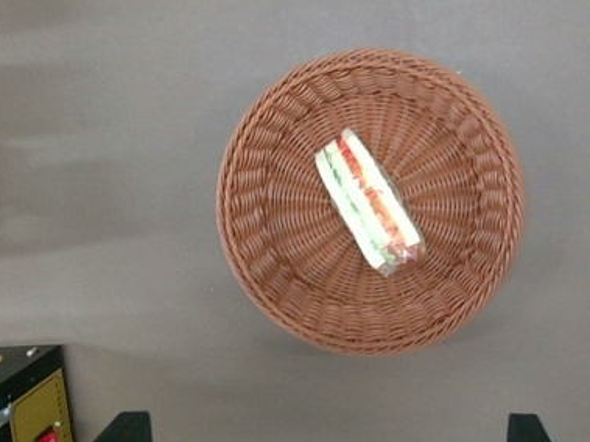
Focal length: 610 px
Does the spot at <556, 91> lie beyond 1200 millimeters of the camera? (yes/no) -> no
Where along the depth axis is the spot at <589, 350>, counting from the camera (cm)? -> 61.5
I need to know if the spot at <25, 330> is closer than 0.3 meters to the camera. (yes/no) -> no
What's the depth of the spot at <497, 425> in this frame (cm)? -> 64.1
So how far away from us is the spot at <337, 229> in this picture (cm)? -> 62.2
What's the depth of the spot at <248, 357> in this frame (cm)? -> 67.0
